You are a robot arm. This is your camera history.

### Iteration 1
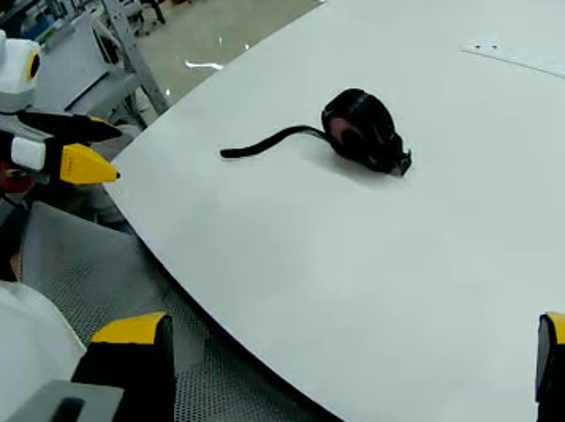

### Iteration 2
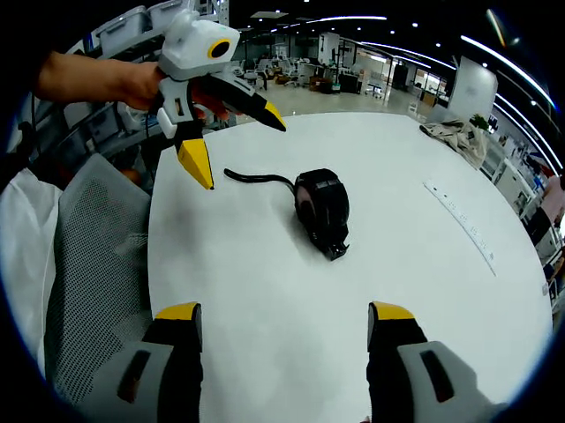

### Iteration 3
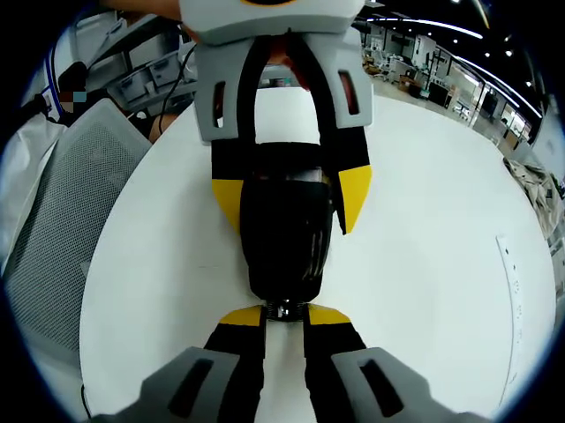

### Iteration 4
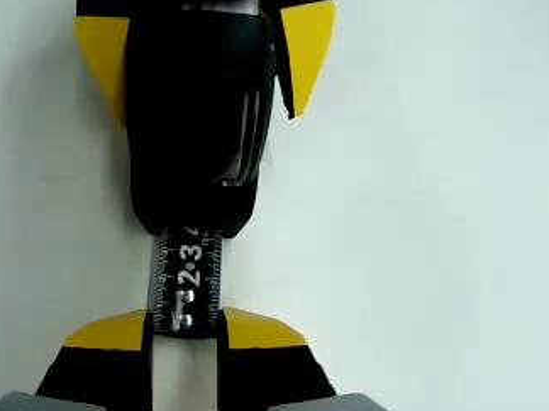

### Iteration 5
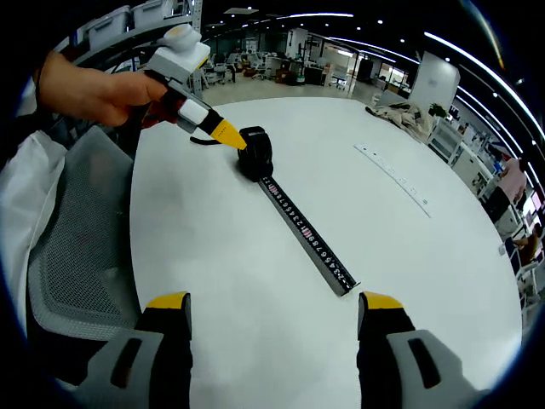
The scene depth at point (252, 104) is 61.3 cm.
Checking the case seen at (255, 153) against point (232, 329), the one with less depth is point (232, 329).
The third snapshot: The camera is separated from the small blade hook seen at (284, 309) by 10.3 cm.
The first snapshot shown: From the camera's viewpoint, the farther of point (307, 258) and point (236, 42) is point (236, 42).
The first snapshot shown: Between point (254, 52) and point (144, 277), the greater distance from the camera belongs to point (254, 52).
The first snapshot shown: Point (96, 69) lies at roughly 103.9 cm from the camera.
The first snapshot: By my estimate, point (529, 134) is 33.3 cm from the camera.
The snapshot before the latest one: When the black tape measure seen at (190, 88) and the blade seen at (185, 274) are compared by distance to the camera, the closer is the black tape measure.
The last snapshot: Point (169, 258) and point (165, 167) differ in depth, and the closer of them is point (169, 258).
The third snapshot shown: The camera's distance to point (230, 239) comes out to 15.8 cm.
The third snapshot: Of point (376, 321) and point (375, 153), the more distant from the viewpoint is point (375, 153).
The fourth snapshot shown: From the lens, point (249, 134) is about 9.6 cm away.
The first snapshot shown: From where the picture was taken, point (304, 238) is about 36.0 cm away.
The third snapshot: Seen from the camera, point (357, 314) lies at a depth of 11.8 cm.
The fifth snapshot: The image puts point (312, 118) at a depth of 55.8 cm.
